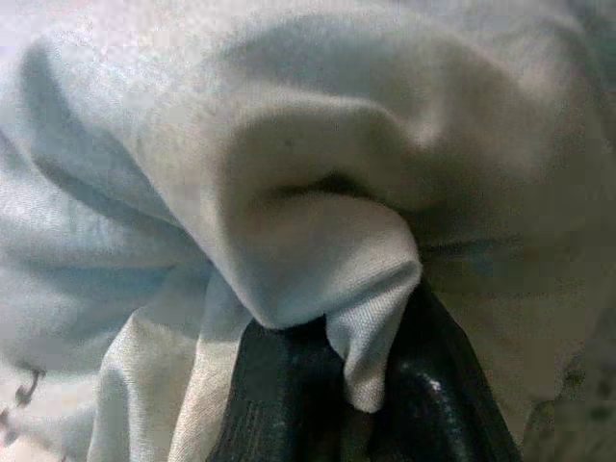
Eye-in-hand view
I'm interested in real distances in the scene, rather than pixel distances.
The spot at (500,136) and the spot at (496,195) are 1.1 centimetres apart.
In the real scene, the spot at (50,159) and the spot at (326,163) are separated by 4.8 centimetres, point to point.
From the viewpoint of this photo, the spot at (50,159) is 6.7 centimetres away.
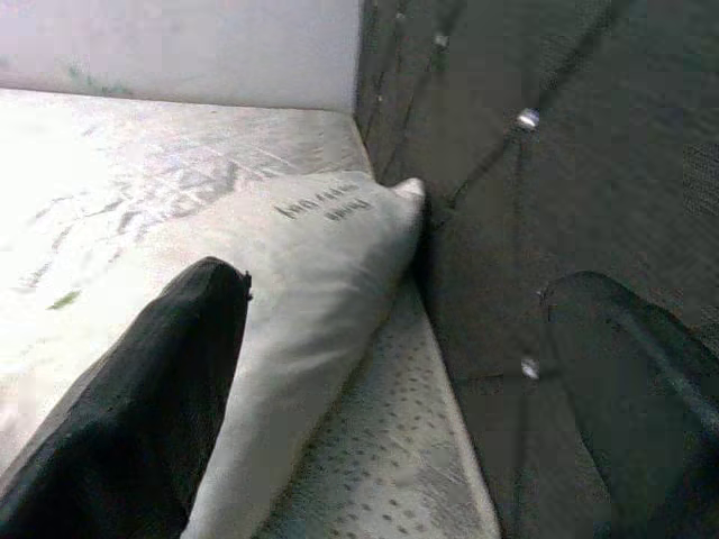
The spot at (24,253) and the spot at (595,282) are 84.4 centimetres apart.
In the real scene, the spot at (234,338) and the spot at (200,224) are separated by 47.5 centimetres, point to point.
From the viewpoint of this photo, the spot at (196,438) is 7.5 centimetres away.
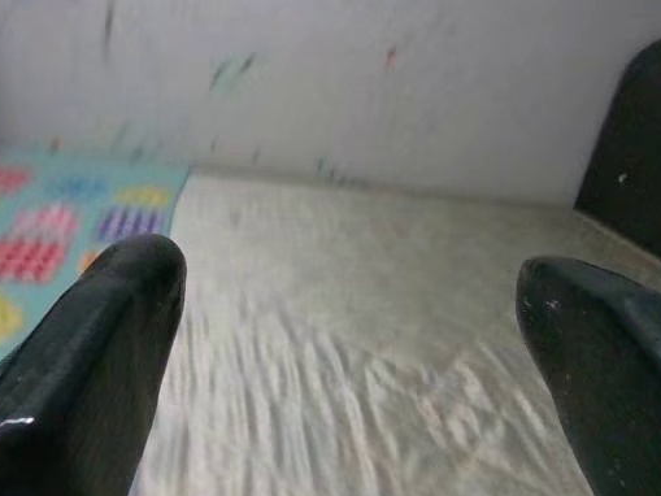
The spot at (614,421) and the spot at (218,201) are 116.4 centimetres apart.
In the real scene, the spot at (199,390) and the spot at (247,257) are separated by 36.6 centimetres, point to point.
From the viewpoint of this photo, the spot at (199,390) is 64.9 centimetres away.
